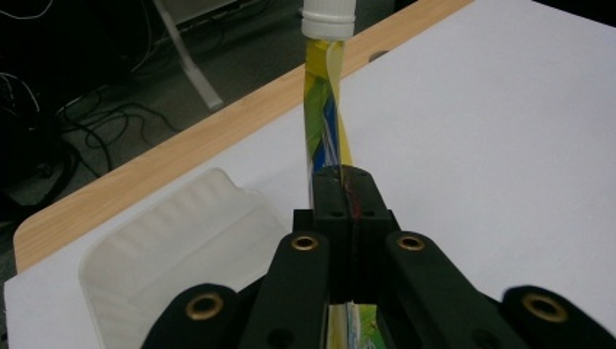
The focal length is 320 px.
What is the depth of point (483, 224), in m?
0.297
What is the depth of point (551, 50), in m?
0.421
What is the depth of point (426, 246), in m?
0.072
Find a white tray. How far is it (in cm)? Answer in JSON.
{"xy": [180, 246], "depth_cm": 27.9}
